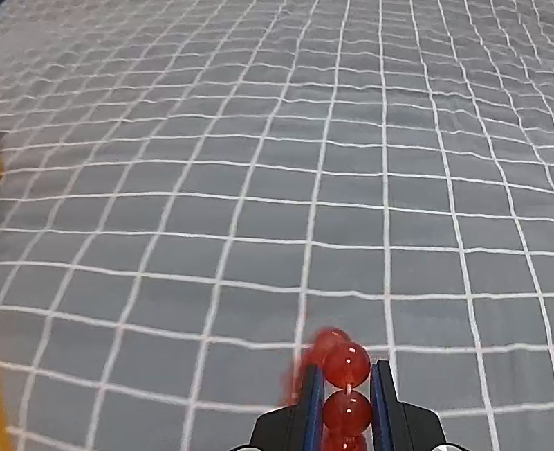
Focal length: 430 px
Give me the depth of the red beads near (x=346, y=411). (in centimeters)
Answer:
10.6
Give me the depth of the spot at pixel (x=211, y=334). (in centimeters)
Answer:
22.2
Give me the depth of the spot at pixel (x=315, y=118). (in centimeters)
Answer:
37.1
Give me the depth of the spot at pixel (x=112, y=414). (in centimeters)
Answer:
18.8
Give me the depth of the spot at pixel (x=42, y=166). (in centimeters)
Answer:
34.9
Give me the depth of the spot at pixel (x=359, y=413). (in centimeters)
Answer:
10.6
